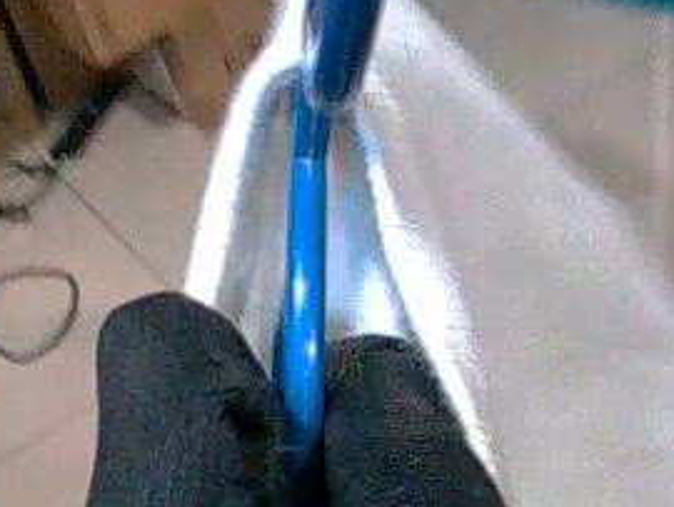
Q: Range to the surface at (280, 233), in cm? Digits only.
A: 10.5
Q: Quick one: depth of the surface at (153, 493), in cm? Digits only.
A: 6.5
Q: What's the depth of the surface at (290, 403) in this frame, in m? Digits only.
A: 0.080
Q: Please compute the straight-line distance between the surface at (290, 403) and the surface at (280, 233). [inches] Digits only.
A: 1.1
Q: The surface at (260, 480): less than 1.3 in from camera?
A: nope
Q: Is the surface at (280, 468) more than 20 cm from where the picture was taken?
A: nope
